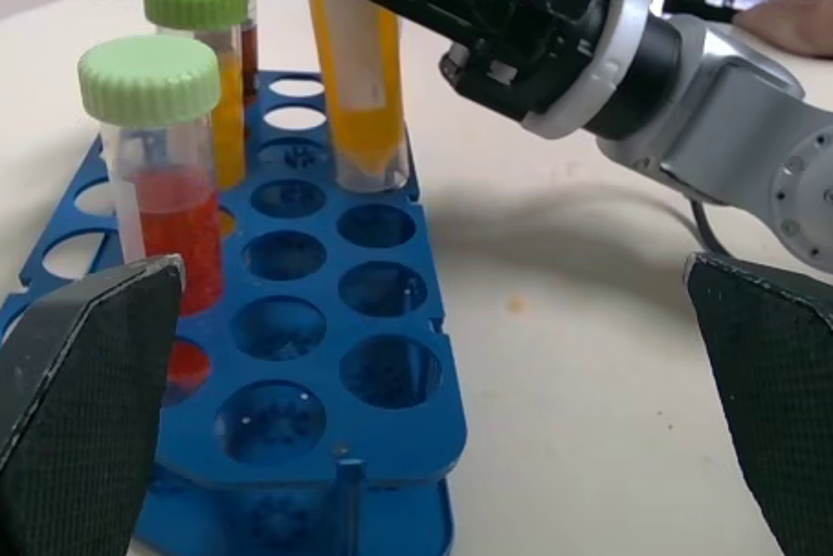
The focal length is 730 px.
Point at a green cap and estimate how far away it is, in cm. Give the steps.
Location: (151, 81)
Opposite edges: (82, 88), (217, 75)
Size in the image = sqrt((217 - 82)^2 + (88 - 75)^2) = 136 px
Physical size: about 3.2 cm
Depth = focal length * physical size / size in the image = 730 * 3.2 / 136 = 17.2 cm
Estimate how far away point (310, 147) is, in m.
0.304
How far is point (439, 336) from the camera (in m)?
0.205
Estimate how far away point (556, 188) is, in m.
0.362
